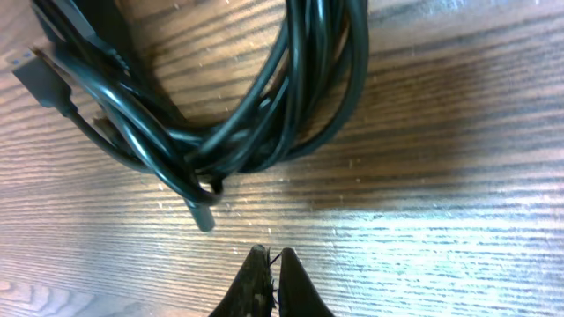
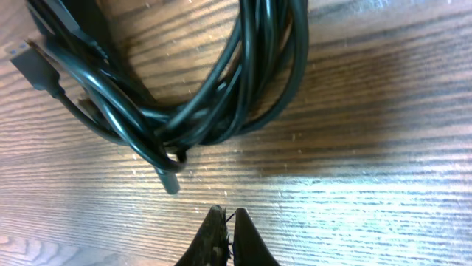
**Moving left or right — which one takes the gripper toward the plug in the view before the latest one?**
Left.

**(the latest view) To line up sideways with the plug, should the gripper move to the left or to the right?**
Left.

